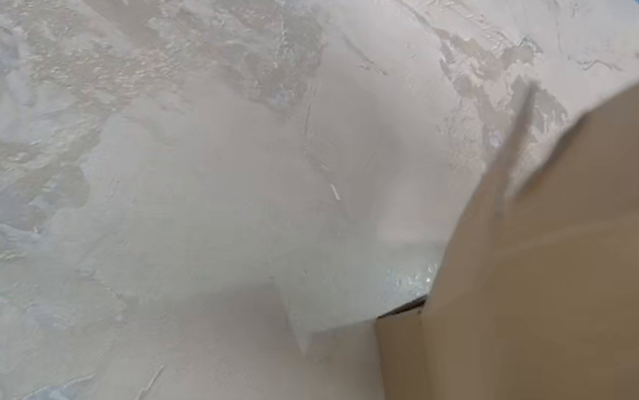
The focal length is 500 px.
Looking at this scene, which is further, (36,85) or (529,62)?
(529,62)

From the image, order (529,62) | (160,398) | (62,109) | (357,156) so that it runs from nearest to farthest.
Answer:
(160,398) < (62,109) < (357,156) < (529,62)

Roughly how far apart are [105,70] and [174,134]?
41 mm

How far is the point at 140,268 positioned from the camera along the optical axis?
9.12 inches

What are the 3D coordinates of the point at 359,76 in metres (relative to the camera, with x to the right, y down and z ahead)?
(0.027, -0.072, 0.314)

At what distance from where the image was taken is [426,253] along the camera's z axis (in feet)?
0.968

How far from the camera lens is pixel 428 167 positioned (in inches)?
12.41

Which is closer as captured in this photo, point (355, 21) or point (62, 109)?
point (62, 109)

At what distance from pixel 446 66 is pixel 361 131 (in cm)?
9.4

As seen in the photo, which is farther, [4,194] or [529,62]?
[529,62]

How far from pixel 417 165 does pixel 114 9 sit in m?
0.182

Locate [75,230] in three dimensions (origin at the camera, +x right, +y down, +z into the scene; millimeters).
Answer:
(-103, 13, 227)

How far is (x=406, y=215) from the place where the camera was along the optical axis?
29.8 cm

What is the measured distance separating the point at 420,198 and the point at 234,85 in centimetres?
12.5

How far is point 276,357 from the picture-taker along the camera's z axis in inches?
9.55

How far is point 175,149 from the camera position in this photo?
0.835 feet

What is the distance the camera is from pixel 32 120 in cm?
23.3

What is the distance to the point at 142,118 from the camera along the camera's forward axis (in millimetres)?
252

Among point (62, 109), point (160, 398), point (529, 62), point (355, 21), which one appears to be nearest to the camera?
point (160, 398)

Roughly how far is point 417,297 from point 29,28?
0.228 meters

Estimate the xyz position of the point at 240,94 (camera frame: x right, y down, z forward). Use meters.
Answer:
(-0.041, -0.052, 0.277)

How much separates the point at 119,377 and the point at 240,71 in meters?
0.155

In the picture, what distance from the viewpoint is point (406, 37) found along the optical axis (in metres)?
0.340
